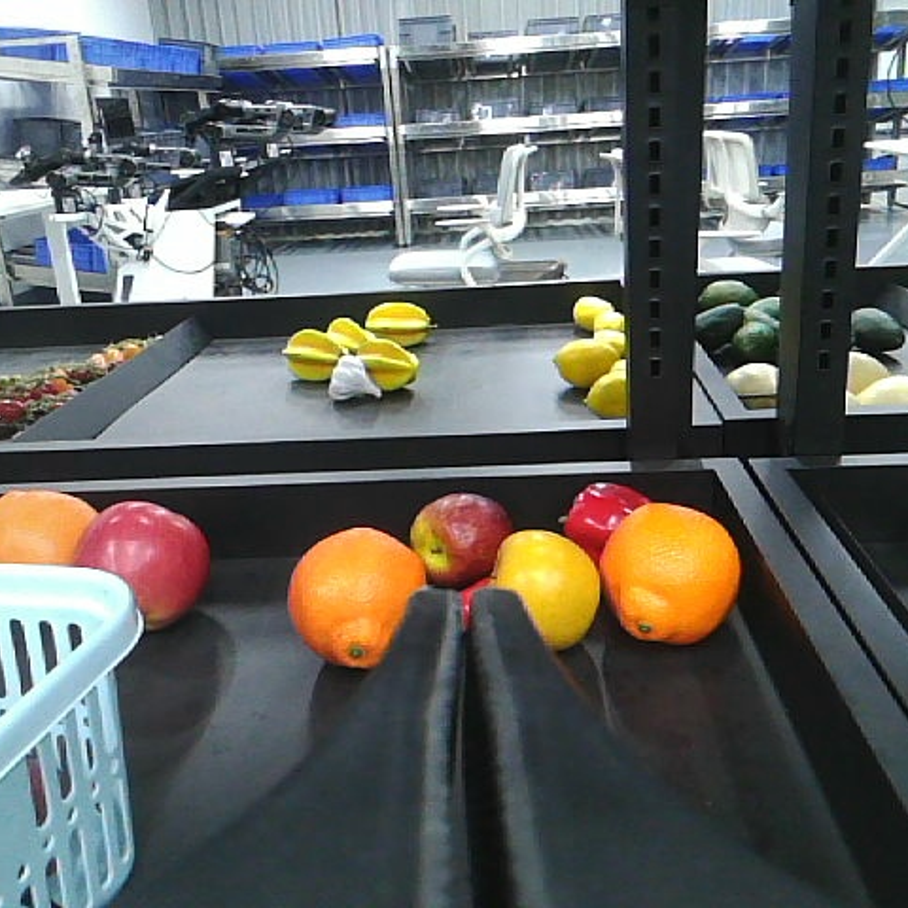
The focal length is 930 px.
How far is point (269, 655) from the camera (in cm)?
66.1
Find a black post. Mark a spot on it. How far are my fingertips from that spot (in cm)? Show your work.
Where the fingertips would meet: pixel (470, 654), depth ≈ 12.0 cm
Black post: pixel (821, 292), depth ≈ 73.8 cm
Forward = object depth - fingertip depth = 73.8 - 12.0 = 61.8 cm
Right of the fingertips ≈ 27.6 cm
Down from the fingertips ≈ -13.1 cm
Distance = √(forward² + right² + down²) = √(61.8² + 27.6² + (-13.1)²) = 68.9 cm
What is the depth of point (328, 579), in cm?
60.5
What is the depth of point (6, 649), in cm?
45.8
